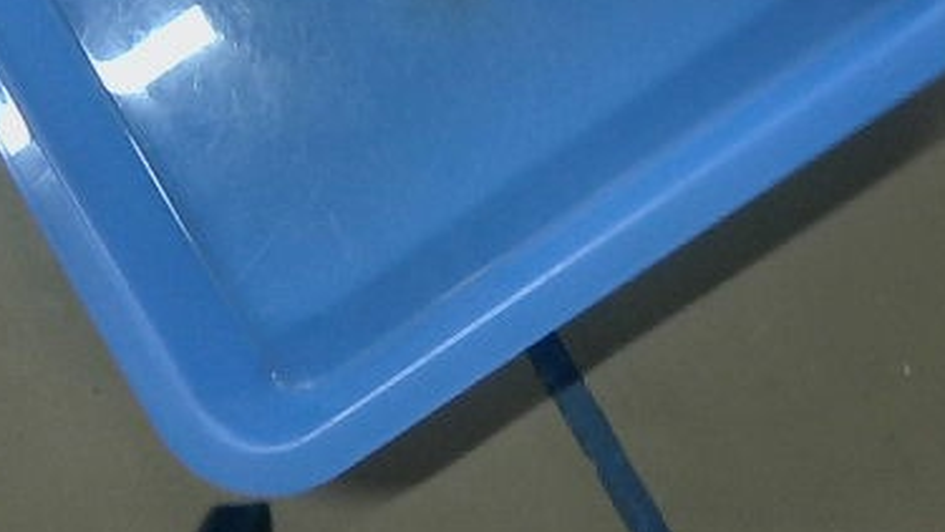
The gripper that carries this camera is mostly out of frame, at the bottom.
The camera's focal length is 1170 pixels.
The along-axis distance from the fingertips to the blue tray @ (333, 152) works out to 18.1 centimetres.
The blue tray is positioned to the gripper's left.
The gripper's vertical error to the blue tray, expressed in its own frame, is 2.6 centimetres up.
